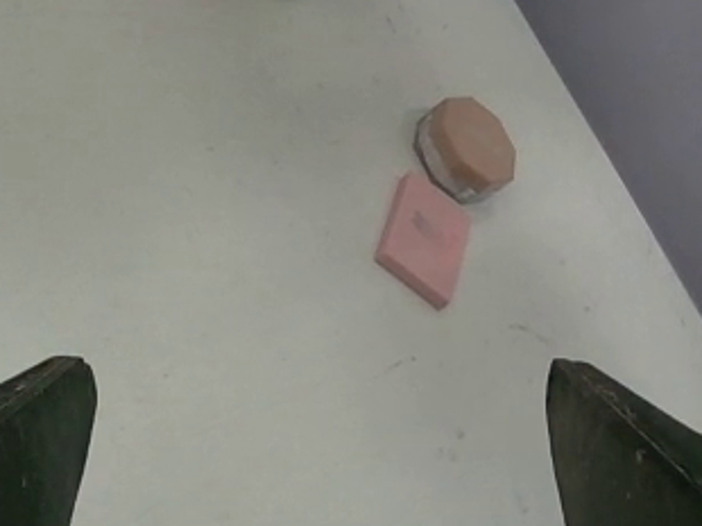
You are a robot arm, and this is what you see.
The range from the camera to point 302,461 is 0.410 metres.
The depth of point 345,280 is 0.481 metres.
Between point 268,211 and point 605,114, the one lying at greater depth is point 605,114.
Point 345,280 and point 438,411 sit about 0.087 metres from each other.
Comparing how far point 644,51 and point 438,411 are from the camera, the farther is point 644,51.
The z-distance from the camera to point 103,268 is 0.388 metres.
